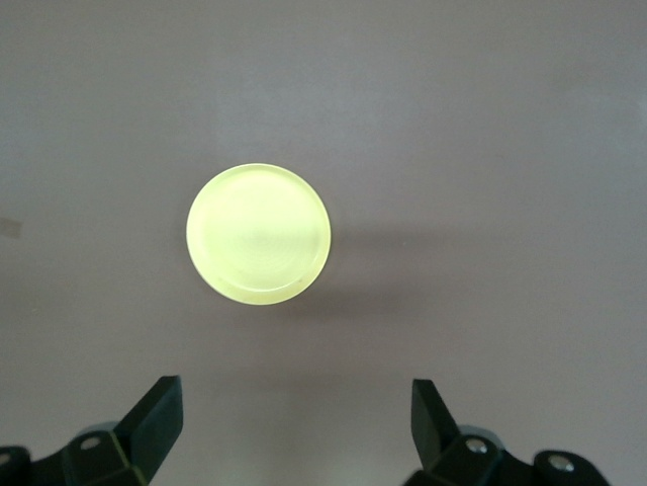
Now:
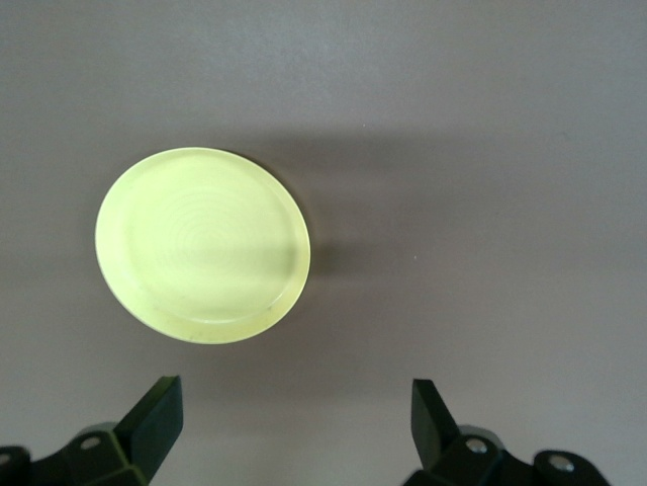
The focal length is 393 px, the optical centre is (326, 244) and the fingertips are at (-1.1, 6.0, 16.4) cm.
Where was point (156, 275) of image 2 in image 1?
[222, 254]
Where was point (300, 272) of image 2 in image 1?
[321, 255]
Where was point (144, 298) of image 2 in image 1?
[213, 270]
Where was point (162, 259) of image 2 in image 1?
[228, 243]
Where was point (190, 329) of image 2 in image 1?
[242, 294]
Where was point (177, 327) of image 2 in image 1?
[233, 292]
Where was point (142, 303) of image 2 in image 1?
[211, 273]
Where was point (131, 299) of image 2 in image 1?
[205, 269]
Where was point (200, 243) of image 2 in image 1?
[255, 232]
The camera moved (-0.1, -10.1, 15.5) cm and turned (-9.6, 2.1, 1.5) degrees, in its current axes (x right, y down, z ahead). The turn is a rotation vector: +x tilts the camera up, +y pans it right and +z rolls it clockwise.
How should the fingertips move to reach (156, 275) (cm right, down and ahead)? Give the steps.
Same point in image 1: (222, 254)
Lens distortion: small
With the camera's turn undone = (222, 254) rotated by (9.6, -2.1, -1.5) degrees = (205, 191)
Parallax in y = 191 - 275 = -84 px
Pixels from centre = 191 - 244 = -53 px
Depth = (focal length · move down - pixels from centre · move ahead) / parallax = (393 · (-10.1) - (-53) · 15.5) / (-84) = (-3969.3 - (-821.5)) / (-84) = -3147.8 / (-84) = 37.5 cm
Right of the camera = (x - centre x) · depth / focal length = (156 - 326) · 37.5 / 393 = -16.2 cm
Down from the camera = (y - centre y) · depth / focal length = (275 - 244) · 37.5 / 393 = 3.0 cm
Offset = (right, down, depth) - fingertips = (-16.2, 3.0, 37.5) - (-1.1, 6.0, 16.4) = (-15.1, -3.0, 21.1) cm
Between the fingers? no
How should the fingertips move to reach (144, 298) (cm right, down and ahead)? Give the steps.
Same point in image 1: (213, 270)
Lens distortion: small
With the camera's turn undone = (213, 270) rotated by (9.6, -2.1, -1.5) degrees = (197, 207)
Parallax in y = 207 - 298 = -91 px
Pixels from centre = 207 - 244 = -37 px
Depth = (focal length · move down - pixels from centre · move ahead) / parallax = (393 · (-10.1) - (-37) · 15.5) / (-91) = (-3969.3 - (-573.5)) / (-91) = -3395.8 / (-91) = 37.3 cm
Right of the camera ≈ -17.5 cm
Down from the camera ≈ 5.1 cm
Offset = (right, down, depth) - fingertips = (-17.5, 5.1, 37.3) - (-1.1, 6.0, 16.4) = (-16.4, -0.9, 20.9) cm
Between the fingers? no
